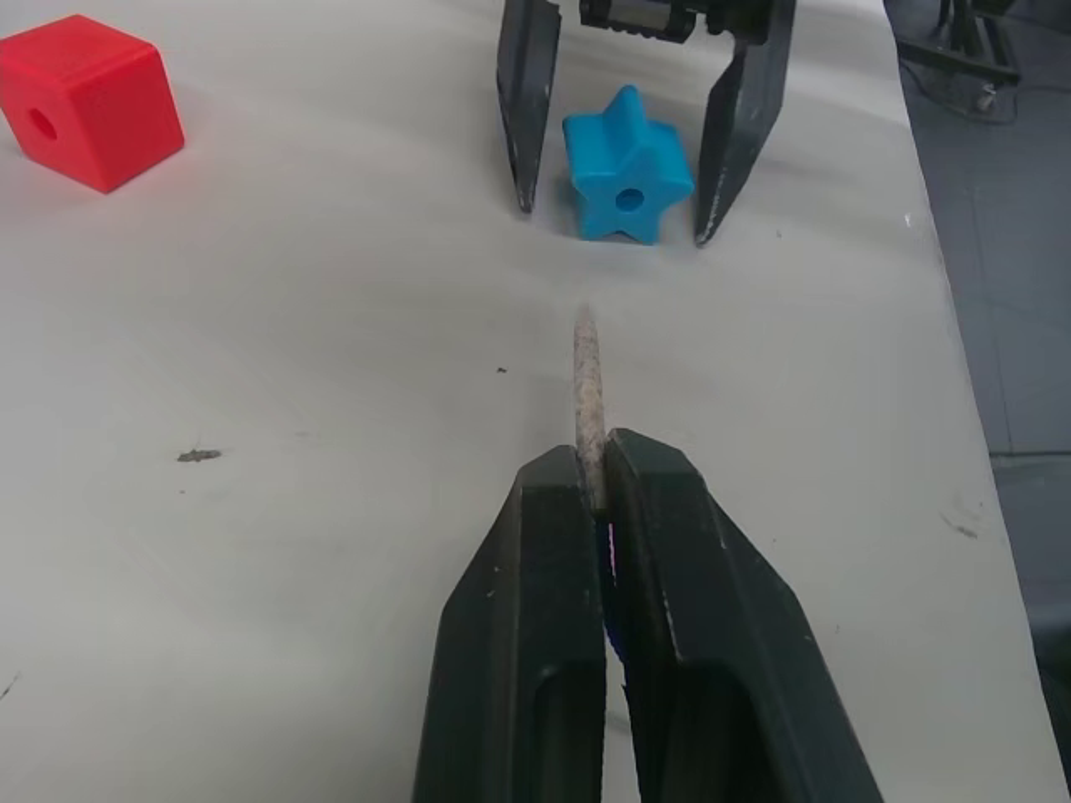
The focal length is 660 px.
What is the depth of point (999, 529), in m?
0.147
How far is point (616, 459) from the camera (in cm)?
8.6
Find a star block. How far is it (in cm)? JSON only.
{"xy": [628, 169], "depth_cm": 16.5}
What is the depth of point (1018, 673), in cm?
12.8
